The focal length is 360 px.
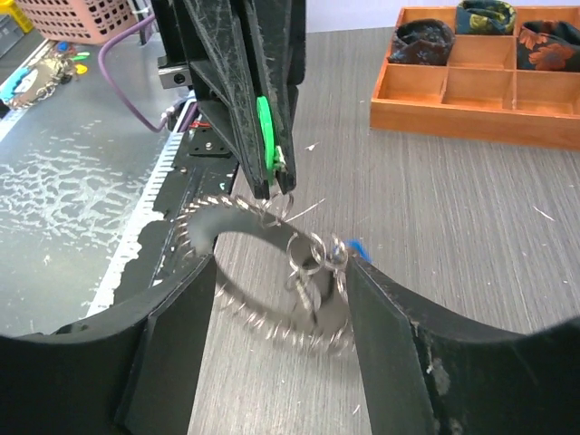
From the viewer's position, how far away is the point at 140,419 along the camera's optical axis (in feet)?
0.248

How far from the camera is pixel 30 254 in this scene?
0.470 m

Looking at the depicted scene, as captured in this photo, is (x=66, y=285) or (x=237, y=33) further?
(x=66, y=285)

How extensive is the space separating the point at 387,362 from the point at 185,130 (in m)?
0.547

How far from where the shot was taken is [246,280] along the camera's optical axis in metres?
0.403

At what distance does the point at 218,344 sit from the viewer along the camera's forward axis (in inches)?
14.37

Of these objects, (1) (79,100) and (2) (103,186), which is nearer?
(2) (103,186)

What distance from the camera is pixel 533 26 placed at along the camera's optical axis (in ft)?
1.569

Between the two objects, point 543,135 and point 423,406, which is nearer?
point 423,406

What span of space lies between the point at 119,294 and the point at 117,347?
1.286ft

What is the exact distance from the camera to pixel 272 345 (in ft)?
1.170

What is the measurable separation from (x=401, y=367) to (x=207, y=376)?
310mm

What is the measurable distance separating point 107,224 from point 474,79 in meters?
0.542

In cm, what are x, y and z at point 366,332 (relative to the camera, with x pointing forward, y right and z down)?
(11.5, 2.6, 3.6)

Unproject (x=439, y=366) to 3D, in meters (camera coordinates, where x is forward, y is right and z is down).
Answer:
(0.061, 0.027, 0.025)

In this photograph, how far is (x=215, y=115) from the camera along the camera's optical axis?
181mm

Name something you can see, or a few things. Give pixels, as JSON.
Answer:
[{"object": "keyring", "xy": [314, 253]}, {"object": "blue key", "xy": [359, 246]}]

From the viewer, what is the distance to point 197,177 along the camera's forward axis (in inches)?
19.93
